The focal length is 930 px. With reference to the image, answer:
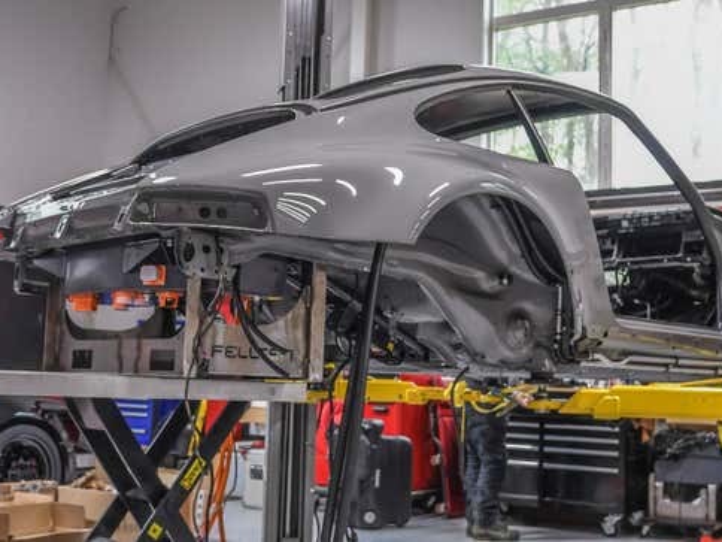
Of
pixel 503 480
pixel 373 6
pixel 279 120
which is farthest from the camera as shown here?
pixel 373 6

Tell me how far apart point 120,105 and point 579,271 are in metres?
9.57

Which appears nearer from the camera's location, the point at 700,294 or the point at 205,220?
the point at 205,220

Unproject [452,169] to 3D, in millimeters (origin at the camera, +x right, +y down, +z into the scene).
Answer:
(241, -266, 2434)

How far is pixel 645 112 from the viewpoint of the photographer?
8675 millimetres

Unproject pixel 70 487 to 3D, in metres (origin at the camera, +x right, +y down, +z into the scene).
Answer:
(-1.61, 1.20, 5.17)

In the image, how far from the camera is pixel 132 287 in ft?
8.50

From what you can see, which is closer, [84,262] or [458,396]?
[84,262]

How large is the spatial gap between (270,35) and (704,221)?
7478 millimetres

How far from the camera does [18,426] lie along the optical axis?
6.16 metres

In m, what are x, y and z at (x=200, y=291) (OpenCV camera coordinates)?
(-0.42, 0.05, 2.42)

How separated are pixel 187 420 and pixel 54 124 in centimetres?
894

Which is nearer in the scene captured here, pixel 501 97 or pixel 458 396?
pixel 501 97

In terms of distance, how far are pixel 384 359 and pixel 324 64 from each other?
5.13 ft

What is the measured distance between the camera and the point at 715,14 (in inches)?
332

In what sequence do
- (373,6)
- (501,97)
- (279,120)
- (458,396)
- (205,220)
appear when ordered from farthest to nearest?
(373,6) > (458,396) > (501,97) > (279,120) > (205,220)

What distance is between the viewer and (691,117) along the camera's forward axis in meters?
8.44

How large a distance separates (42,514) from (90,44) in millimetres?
7896

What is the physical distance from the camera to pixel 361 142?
2.38 metres

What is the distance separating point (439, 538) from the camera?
652 centimetres

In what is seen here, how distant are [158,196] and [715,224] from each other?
8.60 feet

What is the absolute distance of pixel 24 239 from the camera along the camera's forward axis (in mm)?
2785

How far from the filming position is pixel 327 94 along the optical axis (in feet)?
9.39
